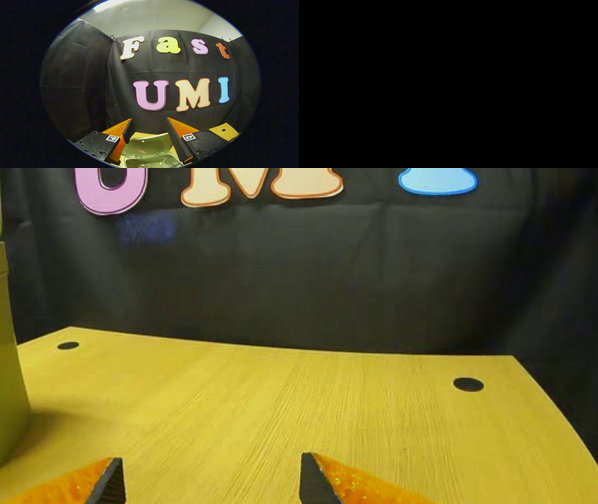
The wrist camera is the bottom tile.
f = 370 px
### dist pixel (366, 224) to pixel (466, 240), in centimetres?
20.4 centimetres

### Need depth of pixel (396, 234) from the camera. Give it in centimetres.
66.9 centimetres

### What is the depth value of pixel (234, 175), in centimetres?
68.8 centimetres

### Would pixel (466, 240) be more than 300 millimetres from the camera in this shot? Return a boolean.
true

